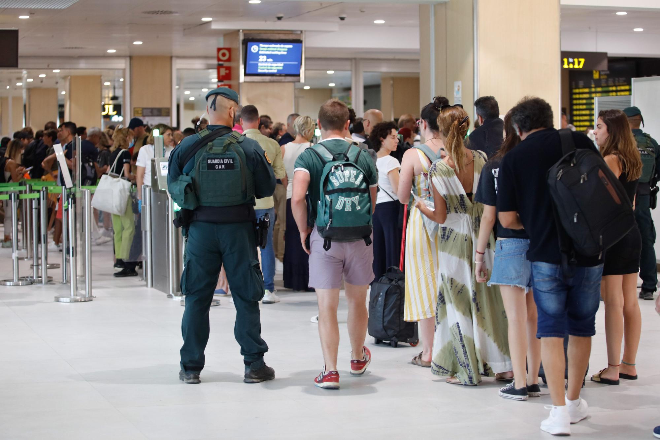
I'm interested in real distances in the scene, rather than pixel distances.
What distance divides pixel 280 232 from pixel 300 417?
492cm

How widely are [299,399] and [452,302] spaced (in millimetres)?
990

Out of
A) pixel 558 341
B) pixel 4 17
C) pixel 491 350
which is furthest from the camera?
pixel 4 17

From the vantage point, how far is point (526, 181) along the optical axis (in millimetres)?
3492

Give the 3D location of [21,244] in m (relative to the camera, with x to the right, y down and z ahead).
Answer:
(-4.74, 0.38, 12.45)

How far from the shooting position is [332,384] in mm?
4297

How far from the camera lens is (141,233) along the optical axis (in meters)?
8.68

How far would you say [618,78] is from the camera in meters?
19.8

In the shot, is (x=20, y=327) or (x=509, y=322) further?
(x=20, y=327)

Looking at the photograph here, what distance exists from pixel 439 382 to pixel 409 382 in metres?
0.17

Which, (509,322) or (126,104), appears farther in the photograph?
(126,104)

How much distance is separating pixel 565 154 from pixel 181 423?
2085 mm

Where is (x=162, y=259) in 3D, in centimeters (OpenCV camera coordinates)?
(-160, 38, 777)

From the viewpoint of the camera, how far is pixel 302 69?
13.9m

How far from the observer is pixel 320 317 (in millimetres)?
4332

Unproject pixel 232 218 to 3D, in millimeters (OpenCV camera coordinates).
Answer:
(-522, -9, 4336)

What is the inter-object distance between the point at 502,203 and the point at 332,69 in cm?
1582

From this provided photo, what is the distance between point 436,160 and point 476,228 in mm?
444

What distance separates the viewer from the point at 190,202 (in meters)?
4.27

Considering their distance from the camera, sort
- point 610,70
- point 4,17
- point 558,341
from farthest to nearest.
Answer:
point 610,70
point 4,17
point 558,341

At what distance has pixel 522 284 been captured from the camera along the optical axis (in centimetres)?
384

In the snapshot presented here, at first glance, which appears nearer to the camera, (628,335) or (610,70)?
(628,335)

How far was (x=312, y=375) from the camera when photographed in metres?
4.64
